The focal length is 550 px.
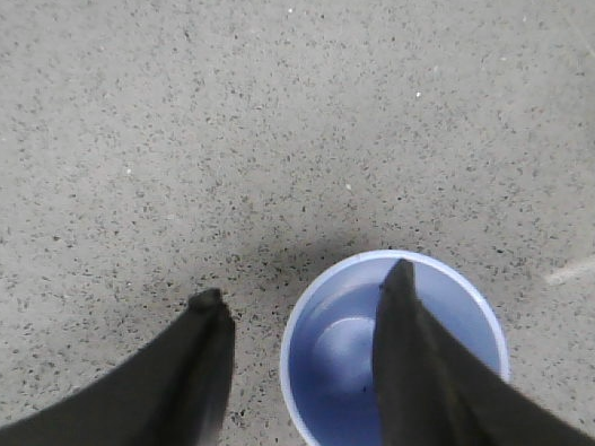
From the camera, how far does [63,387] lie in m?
0.287

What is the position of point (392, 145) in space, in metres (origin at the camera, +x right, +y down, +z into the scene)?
(0.056, -0.046, 0.323)

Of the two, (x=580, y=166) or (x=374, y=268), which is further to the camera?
(x=580, y=166)

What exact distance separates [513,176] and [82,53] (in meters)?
0.265

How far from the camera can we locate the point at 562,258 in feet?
1.006

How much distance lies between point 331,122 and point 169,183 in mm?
100

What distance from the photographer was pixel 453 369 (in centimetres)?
8.7

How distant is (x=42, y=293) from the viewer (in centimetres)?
29.9

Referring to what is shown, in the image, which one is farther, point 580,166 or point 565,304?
point 580,166

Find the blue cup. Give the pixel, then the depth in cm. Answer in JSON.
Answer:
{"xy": [343, 353], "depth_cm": 29.1}

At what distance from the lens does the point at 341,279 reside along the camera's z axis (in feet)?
0.695

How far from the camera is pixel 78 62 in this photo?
33.4 cm

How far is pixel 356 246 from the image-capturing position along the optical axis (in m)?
0.308

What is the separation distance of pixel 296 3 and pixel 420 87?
3.74 inches

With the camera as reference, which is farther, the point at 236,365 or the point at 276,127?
the point at 276,127

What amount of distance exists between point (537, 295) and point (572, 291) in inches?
0.77

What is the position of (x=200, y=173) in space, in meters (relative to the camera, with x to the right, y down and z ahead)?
(-0.055, -0.028, 0.317)

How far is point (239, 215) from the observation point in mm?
312
